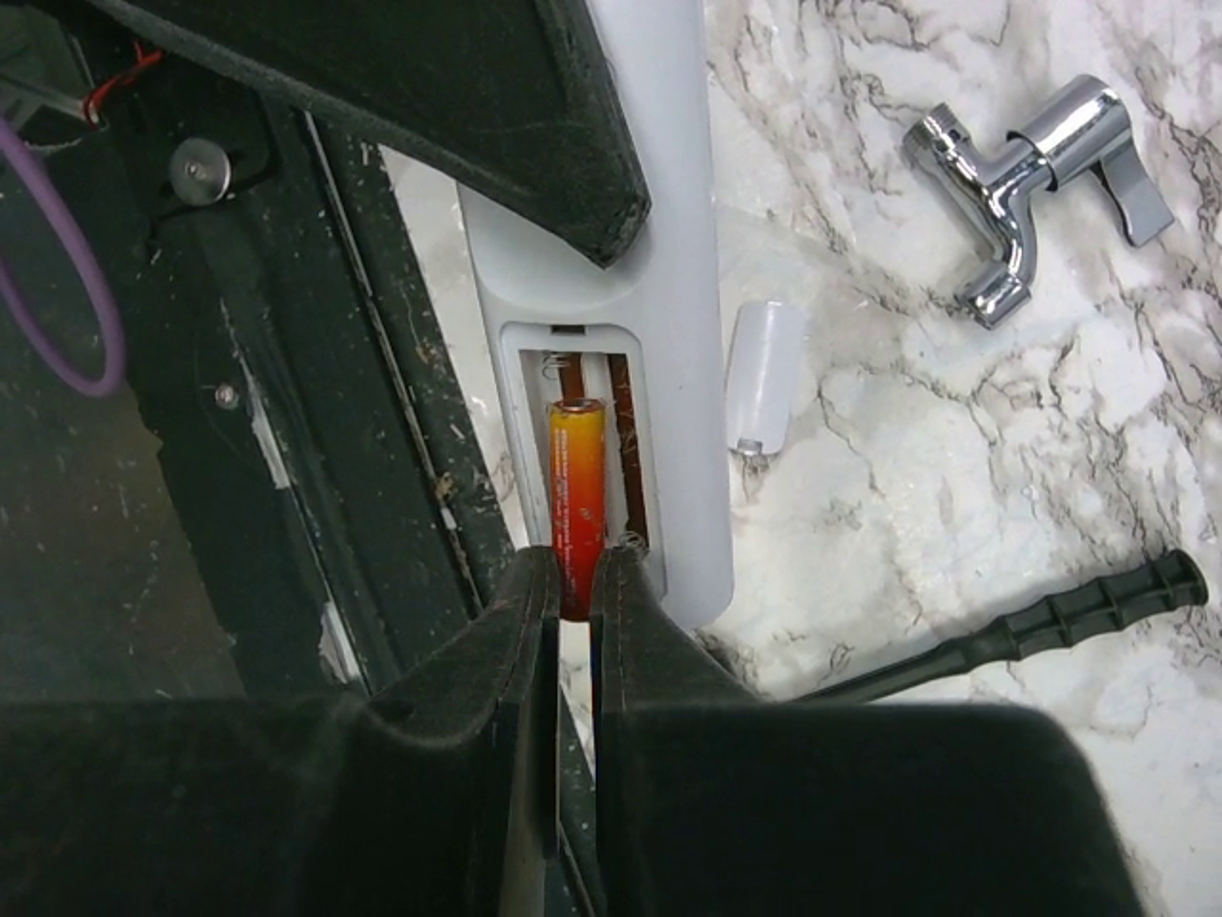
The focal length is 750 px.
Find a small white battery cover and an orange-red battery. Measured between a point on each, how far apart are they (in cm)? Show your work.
Small white battery cover: at (764, 373), depth ≈ 30.9 cm
Orange-red battery: at (577, 480), depth ≈ 13.5 cm
Difference in the image plane ≈ 7.9 cm
Depth difference = 30.9 - 13.5 = 17.4 cm
Total distance = sqrt(difference in the image plane^2 + depth difference^2) = sqrt(7.9^2 + 17.4^2) = 19.1 cm
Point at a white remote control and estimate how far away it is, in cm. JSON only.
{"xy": [669, 287], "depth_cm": 12.1}
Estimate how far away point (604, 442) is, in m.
0.137
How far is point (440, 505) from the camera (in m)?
0.345
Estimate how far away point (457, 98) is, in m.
0.103
